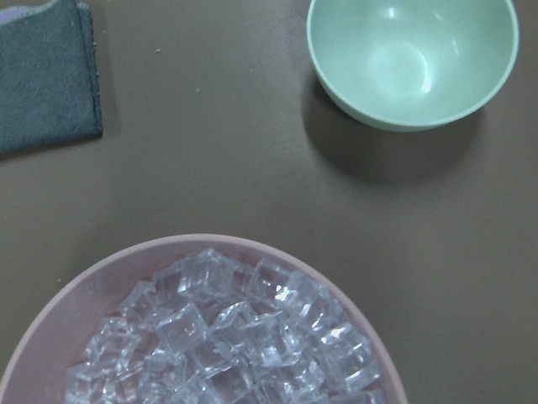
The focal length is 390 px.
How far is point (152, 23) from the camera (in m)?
0.327
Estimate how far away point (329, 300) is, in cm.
19.4
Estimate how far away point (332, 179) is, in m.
0.294
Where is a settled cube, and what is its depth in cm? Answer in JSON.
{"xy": [183, 328], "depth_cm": 21.7}
